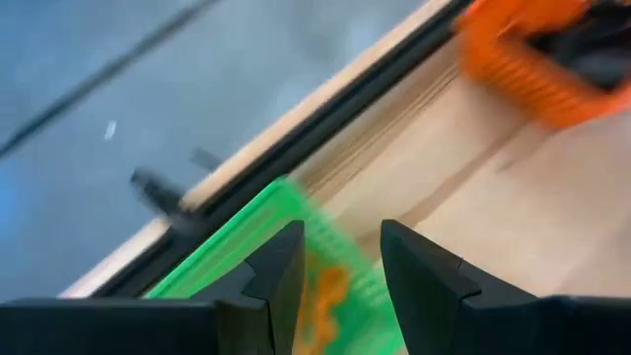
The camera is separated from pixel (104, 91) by 1160 millimeters.
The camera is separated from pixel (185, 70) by 1143 millimeters.
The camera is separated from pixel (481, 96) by 256 millimeters.
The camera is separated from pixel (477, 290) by 61 millimeters.
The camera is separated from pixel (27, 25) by 1293 millimeters.
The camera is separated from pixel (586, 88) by 215 millimeters.
